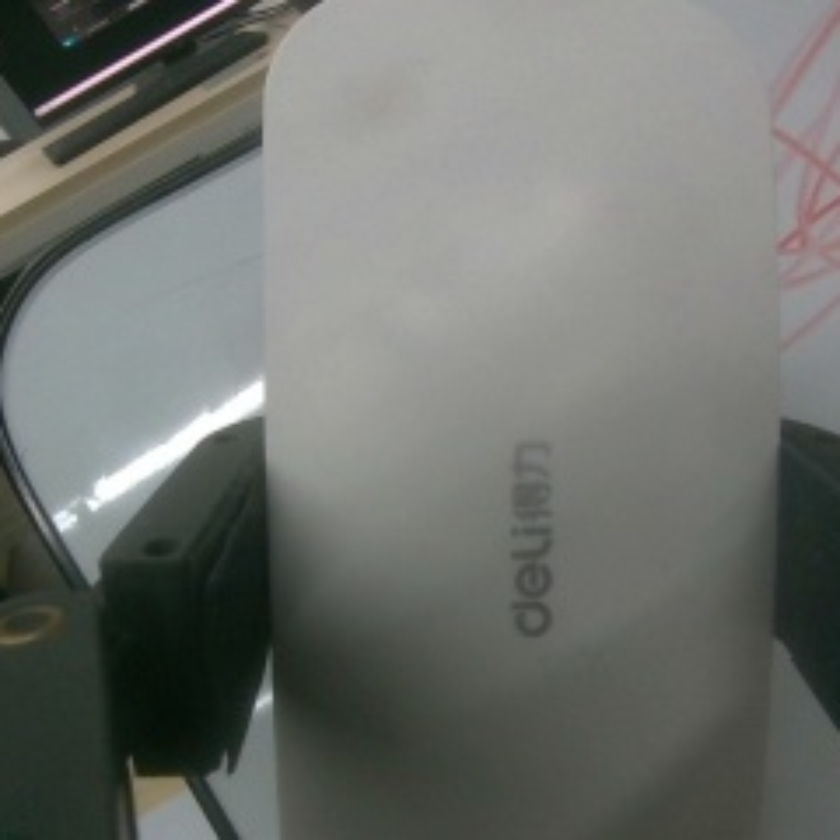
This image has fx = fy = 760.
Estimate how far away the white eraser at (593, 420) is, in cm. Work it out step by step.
Real span ≈ 6.2 cm
Endpoints: (267, 420), (778, 420)
Span in pixels = 778 - 267 = 511 px
Depth = focal length * real span / span in pixels = 760 * 6.2 / 511 = 9.2 cm
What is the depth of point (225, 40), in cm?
144.9
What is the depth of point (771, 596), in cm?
9.3
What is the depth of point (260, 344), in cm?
14.3
